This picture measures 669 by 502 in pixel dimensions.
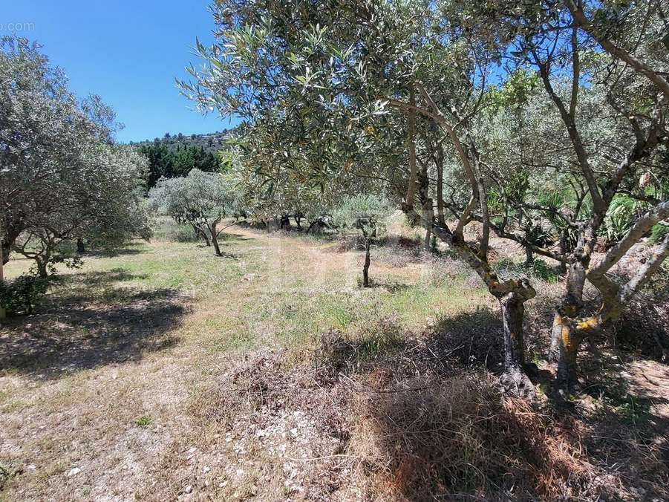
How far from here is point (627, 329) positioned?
5127 mm

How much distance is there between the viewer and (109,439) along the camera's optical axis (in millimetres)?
4135

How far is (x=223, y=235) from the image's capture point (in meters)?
28.9

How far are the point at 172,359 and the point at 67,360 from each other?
2040 mm

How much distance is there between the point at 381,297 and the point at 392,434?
20.8ft

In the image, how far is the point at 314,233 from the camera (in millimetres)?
27510

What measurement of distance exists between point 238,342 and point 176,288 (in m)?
6.46

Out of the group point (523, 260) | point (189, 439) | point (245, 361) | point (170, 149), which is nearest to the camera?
point (189, 439)

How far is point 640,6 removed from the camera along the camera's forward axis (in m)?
4.44

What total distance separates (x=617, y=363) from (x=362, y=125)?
15.5 ft

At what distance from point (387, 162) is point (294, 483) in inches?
140

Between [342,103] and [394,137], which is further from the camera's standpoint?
[394,137]

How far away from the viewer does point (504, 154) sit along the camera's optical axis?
25.5 ft

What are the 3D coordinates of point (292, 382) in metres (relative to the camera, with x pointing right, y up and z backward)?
(-0.55, -1.78, -4.77)

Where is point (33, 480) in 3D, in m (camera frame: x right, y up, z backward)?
(-2.91, -2.23, -3.55)

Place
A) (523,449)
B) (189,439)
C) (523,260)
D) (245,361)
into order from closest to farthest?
(523,449), (189,439), (245,361), (523,260)

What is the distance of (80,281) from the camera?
45.3ft

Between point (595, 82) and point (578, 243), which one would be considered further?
point (595, 82)

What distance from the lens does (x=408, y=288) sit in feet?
34.7

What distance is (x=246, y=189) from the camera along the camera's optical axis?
16.7 ft

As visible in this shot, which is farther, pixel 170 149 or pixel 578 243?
pixel 170 149

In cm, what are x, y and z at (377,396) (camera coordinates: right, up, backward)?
(48, -159, -381)

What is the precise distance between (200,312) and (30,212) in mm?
4624
